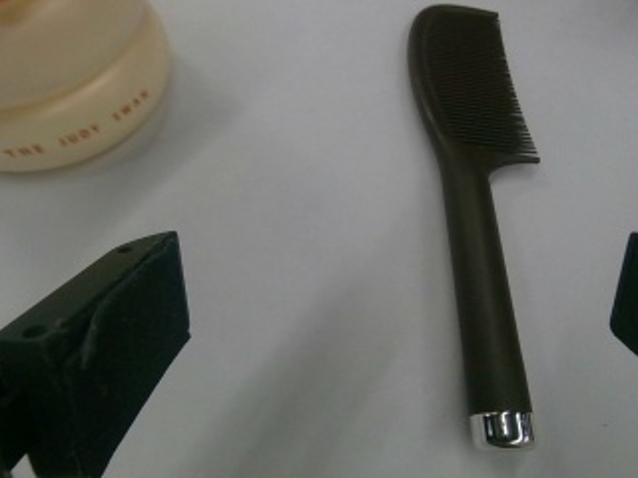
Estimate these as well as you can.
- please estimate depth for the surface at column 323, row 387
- 0.149 m
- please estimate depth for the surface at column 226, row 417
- 0.144 m
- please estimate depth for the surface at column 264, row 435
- 0.142 m
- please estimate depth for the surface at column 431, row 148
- 0.193 m
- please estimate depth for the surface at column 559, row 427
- 0.143 m
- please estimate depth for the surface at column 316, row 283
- 0.165 m
